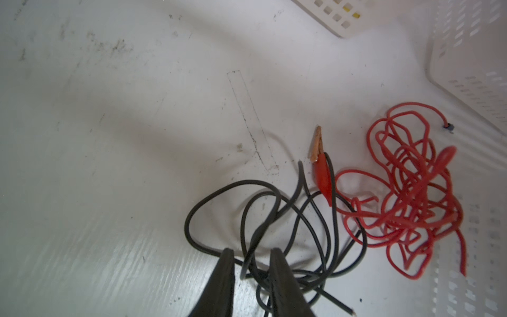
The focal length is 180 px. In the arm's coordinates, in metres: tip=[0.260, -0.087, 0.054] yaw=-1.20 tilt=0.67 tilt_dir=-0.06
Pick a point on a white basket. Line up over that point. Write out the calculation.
White basket: at (458, 28)
Going straight down, the gripper lands at: (232, 235)
Error right in the picture ≈ 0.233 m
Error up in the picture ≈ 0.193 m
Picture right, in the arm's axes = (cos(yaw), sin(yaw)) = (cos(-1.20), sin(-1.20)) = (0.362, -0.932)
Picture up, in the arm's axes = (-sin(yaw), cos(yaw)) = (0.932, 0.362)
Move = error right × picture right + error up × picture up = 0.233 × (0.362, -0.932) + 0.193 × (0.932, 0.362) = (0.264, -0.147) m
Goal = tip + move = (0.260, -0.087) + (0.264, -0.147) = (0.524, -0.234) m
Length of the move = √(0.264² + (-0.147)²) = 0.302 m
Already lined up (within 0.02 m)? 0.302 ≥ 0.02, so no
